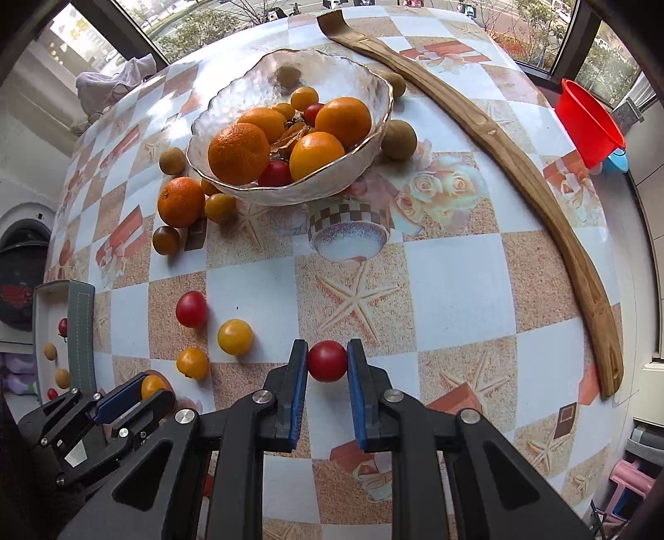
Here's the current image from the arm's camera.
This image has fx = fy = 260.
**distance from camera to the spot at (202,220), in centimetres? Answer in JSON.**
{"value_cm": 17.5}

**In this picture, how far from the camera is the spot at (322,95), in centimetres? Answer in JSON.**
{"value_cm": 16.0}

**What's the depth to the spot at (440,371), in centimetres? Answer in JSON.**
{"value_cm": 12.8}

**Report the depth value at the spot at (293,445). In centimetres, please. Answer in JSON.**
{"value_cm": 6.6}

**In this picture, how far from the camera is the spot at (178,386), in centimetres? Answer in JSON.**
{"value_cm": 15.7}

**Estimate the camera's range to the spot at (406,259). In centimetres, please. Answer in JSON.**
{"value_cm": 14.2}

**How far does the spot at (368,230) lie from the point of view of this shot, in centimetres? Answer in JSON.**
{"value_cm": 14.9}

